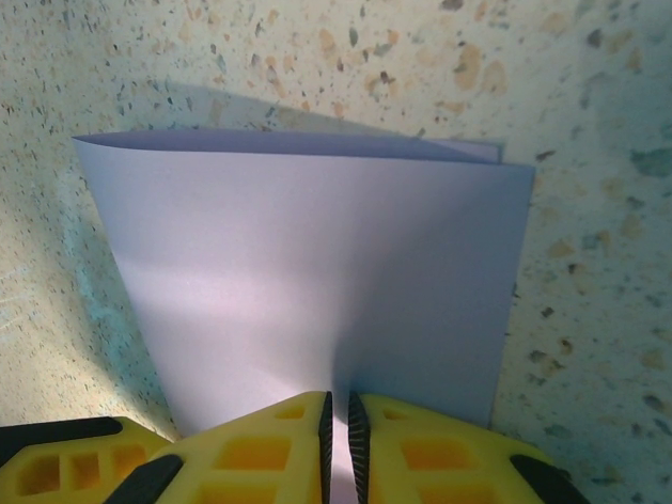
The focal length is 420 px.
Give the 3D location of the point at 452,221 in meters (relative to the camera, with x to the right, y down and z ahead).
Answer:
(0.018, -0.005, 0.064)

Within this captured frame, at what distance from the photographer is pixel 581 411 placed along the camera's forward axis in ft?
0.207

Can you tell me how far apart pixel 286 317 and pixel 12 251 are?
182 mm

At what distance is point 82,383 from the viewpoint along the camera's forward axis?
20.3 cm

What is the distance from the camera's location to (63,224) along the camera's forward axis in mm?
155

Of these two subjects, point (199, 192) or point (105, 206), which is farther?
point (105, 206)

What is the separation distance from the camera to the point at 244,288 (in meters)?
0.098

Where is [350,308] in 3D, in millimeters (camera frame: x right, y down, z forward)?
(3, 11, 82)

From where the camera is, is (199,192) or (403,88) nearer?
(403,88)

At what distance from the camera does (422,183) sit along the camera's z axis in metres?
0.064

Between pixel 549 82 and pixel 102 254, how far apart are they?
0.143m

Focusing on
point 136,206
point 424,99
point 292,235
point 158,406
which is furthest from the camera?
point 158,406

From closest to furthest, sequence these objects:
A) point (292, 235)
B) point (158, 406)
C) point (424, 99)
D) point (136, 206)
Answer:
point (424, 99) < point (292, 235) < point (136, 206) < point (158, 406)

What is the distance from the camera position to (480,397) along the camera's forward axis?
7.2 cm

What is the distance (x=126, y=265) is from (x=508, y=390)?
110mm

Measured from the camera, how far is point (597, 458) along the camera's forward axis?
6.4cm

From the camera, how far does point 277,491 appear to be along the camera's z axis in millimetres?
54

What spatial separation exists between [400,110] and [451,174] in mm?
13

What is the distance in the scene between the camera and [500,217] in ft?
0.198

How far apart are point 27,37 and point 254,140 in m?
0.098

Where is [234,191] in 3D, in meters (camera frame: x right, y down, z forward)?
(-0.021, -0.013, 0.088)

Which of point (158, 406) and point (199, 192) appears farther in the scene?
point (158, 406)

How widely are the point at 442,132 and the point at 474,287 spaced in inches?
0.96
